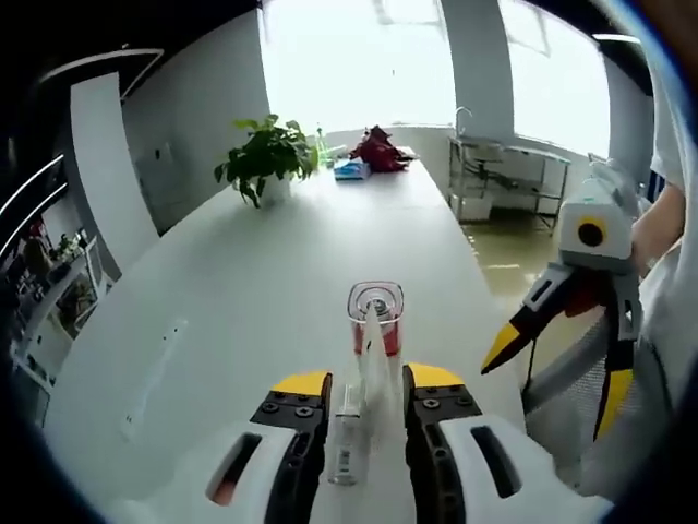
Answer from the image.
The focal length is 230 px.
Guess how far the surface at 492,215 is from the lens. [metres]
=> It's about 2.170 metres away.
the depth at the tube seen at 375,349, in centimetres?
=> That's 11.5 centimetres.
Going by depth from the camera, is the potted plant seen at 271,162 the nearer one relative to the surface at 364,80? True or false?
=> True.
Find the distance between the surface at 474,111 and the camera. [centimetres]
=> Around 158.9 centimetres.
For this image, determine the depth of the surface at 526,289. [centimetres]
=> Roughly 131.9 centimetres from the viewpoint.
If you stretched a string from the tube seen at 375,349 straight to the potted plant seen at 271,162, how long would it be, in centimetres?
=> I get 74.5 centimetres.
